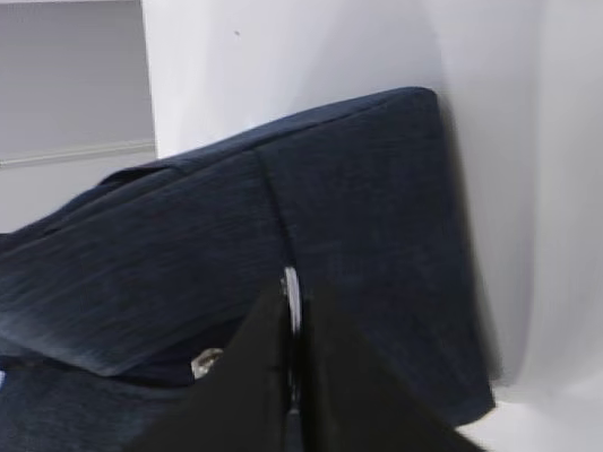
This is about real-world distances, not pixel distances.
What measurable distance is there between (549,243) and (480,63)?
63mm

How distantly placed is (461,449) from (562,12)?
134mm

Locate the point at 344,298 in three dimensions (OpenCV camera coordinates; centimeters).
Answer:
(1.5, 2.5, 19.4)

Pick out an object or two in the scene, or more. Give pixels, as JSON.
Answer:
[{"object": "ring", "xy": [293, 295]}]

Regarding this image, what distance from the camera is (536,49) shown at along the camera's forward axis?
0.535 feet

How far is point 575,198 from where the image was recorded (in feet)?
0.529

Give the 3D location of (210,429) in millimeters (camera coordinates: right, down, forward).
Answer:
(-11, 25, 69)

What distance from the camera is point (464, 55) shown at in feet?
0.622

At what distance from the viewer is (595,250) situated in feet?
0.520

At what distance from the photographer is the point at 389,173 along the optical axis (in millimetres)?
200

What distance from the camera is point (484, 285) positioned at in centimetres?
20.3

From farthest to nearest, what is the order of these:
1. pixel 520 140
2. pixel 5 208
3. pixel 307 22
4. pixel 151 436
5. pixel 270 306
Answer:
pixel 5 208, pixel 307 22, pixel 520 140, pixel 270 306, pixel 151 436

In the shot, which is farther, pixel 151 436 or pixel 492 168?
pixel 492 168

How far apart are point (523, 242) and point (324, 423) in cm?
13.2

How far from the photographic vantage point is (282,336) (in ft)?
0.310

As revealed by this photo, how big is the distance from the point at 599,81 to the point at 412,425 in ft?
0.393

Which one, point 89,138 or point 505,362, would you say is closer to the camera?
point 505,362

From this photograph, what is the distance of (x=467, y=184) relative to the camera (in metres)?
0.200
